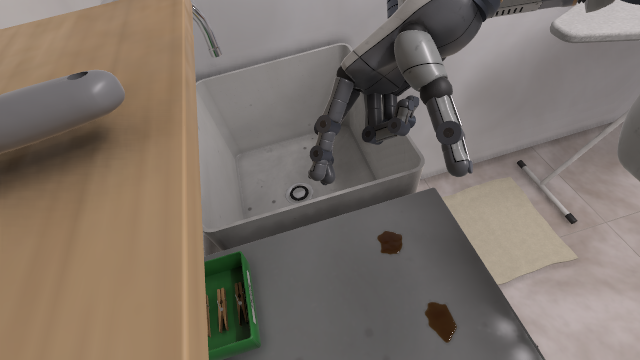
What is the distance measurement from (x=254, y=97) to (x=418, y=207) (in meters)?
0.683

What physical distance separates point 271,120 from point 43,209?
1.053 metres

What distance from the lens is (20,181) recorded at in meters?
0.169

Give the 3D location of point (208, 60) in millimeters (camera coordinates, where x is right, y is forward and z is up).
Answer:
(-331, 1012, 355)

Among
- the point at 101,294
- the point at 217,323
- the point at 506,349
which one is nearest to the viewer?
the point at 101,294

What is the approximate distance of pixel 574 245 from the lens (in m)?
1.433

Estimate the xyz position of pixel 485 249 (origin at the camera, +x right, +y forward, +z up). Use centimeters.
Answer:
(71.2, 146.7, -29.9)

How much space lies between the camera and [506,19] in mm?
1179

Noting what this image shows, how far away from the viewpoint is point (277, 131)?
122.2cm

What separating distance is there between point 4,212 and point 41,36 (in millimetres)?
199

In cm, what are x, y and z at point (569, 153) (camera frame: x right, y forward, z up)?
(127.0, 173.6, 13.5)

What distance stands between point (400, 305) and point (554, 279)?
1.159m

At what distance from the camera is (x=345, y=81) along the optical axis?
27.8 centimetres

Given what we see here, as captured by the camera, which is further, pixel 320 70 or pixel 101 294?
pixel 320 70

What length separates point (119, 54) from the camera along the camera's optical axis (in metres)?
0.241

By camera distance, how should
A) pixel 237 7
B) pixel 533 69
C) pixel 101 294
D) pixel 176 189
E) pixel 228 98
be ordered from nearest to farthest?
pixel 101 294 → pixel 176 189 → pixel 237 7 → pixel 228 98 → pixel 533 69

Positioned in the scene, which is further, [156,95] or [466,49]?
[466,49]

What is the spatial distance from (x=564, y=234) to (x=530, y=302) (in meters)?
0.372

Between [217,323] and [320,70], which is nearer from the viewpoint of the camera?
[217,323]

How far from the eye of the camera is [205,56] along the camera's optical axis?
39.41 inches

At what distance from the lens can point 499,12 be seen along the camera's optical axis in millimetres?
453

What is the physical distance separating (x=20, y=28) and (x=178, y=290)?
0.323 m

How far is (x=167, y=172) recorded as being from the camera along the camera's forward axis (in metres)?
0.159
